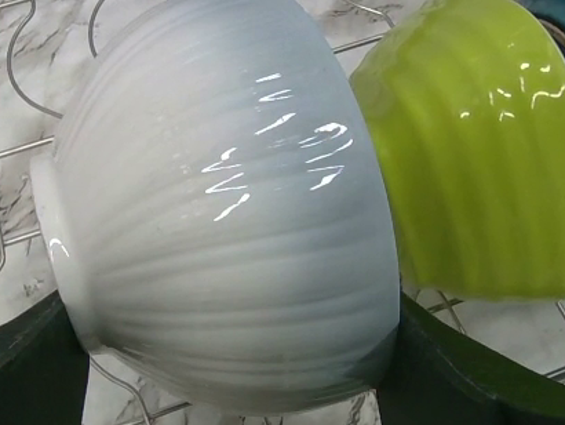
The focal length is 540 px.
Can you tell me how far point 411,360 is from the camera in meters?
0.10

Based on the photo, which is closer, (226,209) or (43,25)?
(226,209)

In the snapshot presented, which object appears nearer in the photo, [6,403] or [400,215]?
[6,403]

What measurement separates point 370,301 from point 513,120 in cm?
6.6

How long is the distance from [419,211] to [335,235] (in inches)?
2.50

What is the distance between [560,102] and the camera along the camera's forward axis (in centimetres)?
13.5

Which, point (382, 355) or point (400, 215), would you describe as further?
point (400, 215)

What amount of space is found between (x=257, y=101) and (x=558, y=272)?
105 mm

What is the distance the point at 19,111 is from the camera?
291 millimetres

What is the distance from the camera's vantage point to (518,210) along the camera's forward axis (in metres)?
0.14

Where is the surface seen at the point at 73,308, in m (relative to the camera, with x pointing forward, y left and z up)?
(0.116, 0.046, -0.021)

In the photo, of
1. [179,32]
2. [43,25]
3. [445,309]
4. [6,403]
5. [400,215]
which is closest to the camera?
[6,403]

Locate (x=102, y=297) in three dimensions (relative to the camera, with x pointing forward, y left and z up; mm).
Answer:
(111, 38, -18)

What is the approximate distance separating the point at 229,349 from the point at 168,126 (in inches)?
1.78

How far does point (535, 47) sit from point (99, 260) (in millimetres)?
115

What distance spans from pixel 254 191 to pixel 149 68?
0.112 ft

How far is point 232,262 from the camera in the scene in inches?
3.91

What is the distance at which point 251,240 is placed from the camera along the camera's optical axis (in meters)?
0.10

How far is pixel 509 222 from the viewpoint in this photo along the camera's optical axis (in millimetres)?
148

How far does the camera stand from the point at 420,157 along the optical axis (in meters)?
0.15

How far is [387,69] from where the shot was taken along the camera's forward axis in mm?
165

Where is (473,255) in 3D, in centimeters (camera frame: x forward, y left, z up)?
(15.7, -5.5, -1.3)

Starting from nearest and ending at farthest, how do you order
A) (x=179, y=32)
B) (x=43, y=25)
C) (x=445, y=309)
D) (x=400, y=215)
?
(x=179, y=32), (x=400, y=215), (x=445, y=309), (x=43, y=25)
